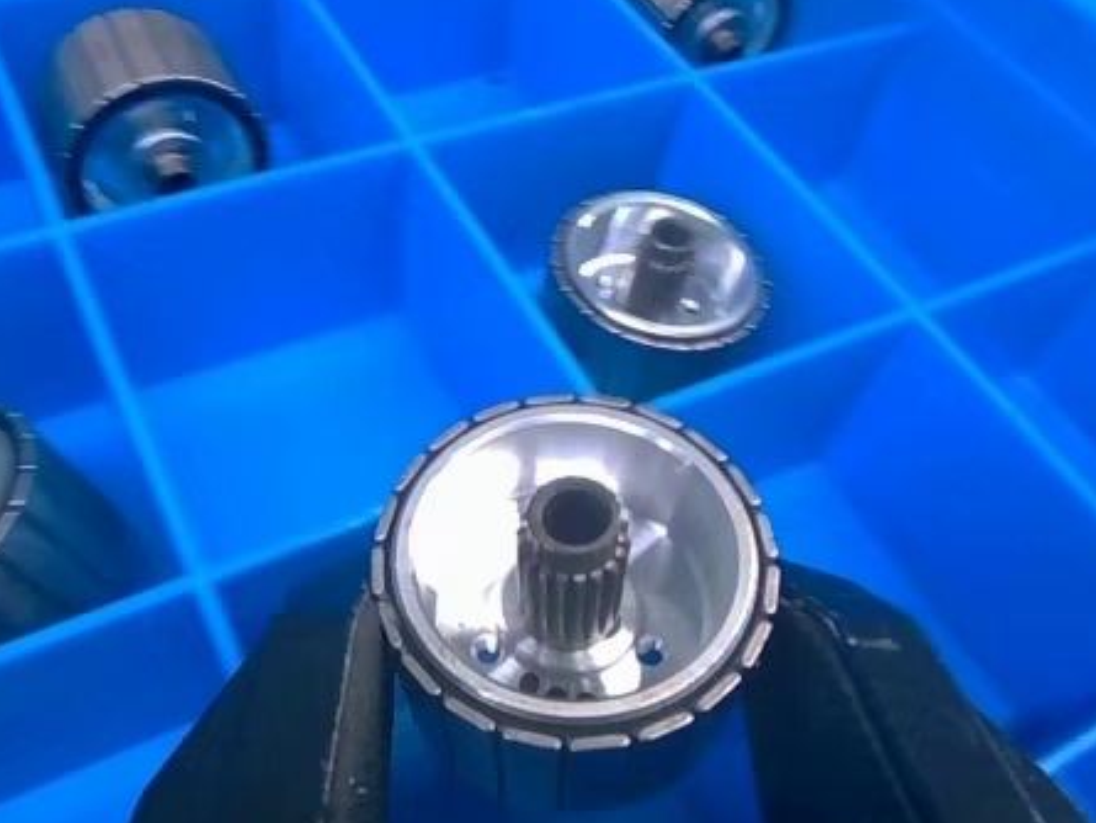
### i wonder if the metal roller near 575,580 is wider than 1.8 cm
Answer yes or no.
yes

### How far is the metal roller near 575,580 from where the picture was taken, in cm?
7.7

